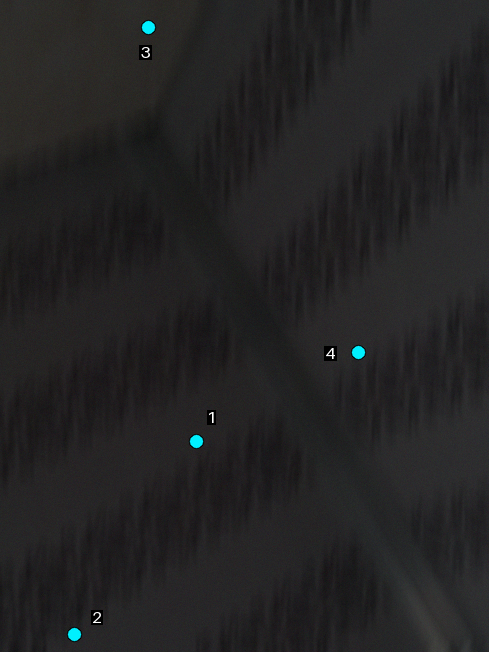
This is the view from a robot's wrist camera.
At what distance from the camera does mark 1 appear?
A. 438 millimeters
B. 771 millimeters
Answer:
B.
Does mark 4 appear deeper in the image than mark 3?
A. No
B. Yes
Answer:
B.
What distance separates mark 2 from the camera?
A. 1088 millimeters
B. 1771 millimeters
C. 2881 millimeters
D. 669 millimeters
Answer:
D.
